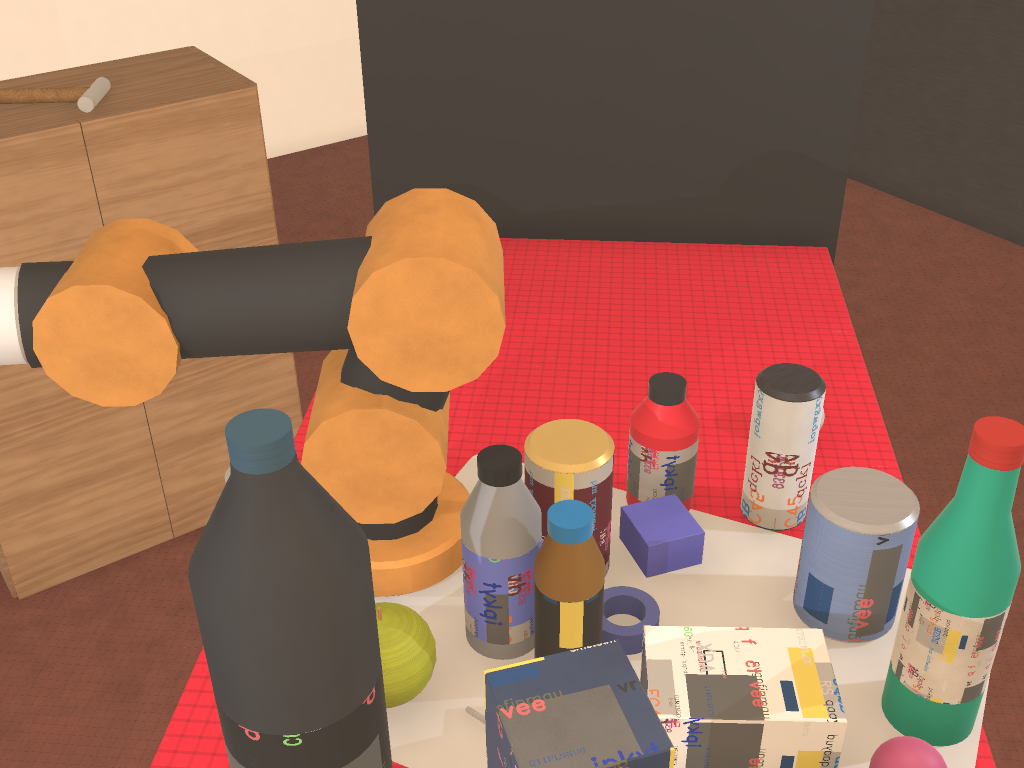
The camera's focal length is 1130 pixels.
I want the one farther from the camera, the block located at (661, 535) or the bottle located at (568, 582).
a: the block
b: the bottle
a
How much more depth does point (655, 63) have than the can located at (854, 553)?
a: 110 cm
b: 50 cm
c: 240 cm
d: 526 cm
b
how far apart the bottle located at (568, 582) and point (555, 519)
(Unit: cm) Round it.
4 cm
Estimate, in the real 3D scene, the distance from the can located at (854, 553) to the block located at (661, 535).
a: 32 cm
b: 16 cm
b
